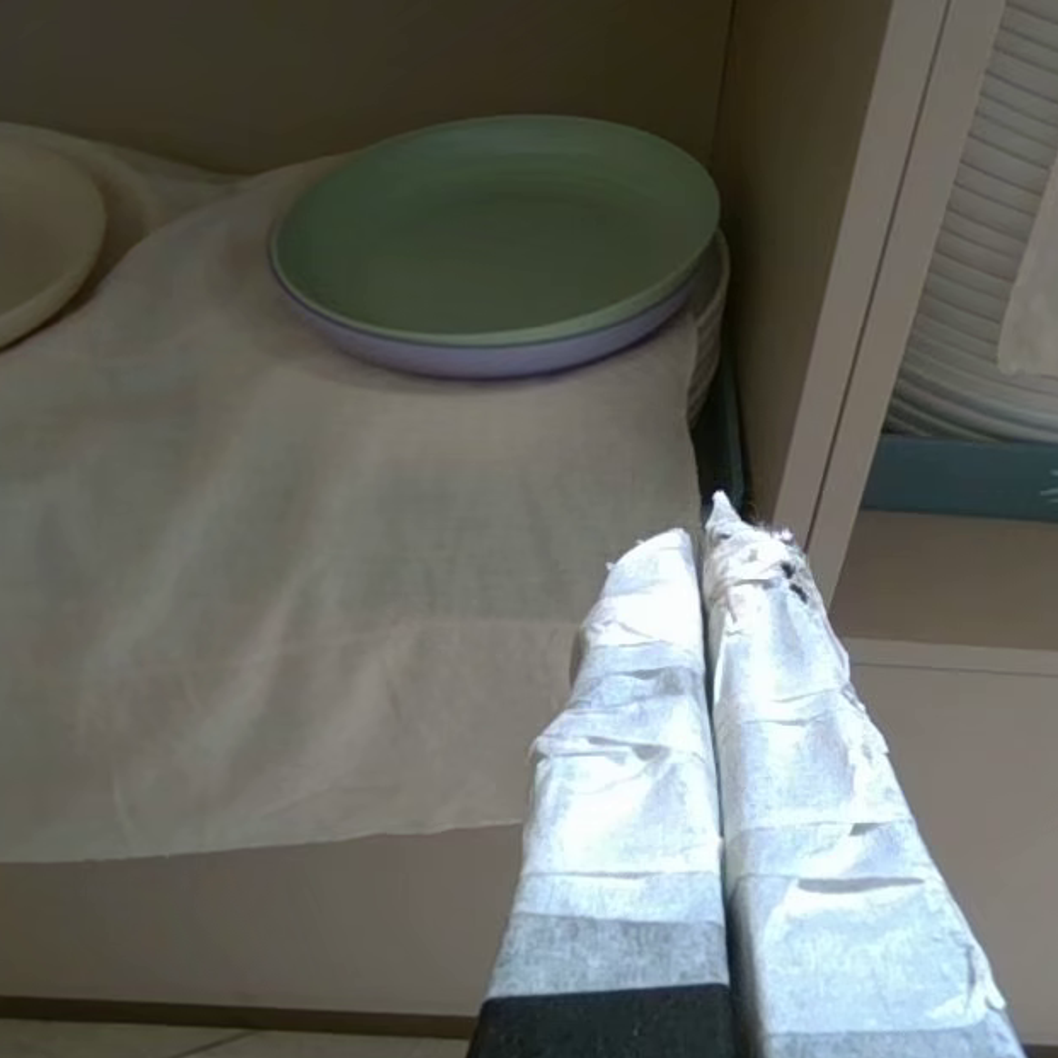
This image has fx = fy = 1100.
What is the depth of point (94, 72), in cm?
60.6
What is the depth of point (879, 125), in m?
0.29
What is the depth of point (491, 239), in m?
0.48
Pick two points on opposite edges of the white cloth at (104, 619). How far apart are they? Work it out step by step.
Real size ≈ 24.7 cm
Endpoints: (96, 294), (110, 857)
Apparent size = sqrt((110 - 96)^2 + (857 - 294)^2) = 563 px
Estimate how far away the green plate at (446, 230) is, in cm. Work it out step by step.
Real size ≈ 18.7 cm
Endpoints: (275, 230), (713, 230)
Apparent size = 713 - 275 = 438 px
Depth = focal length * real size / apparent size = 1100 * 18.7 / 438 = 47.0 cm
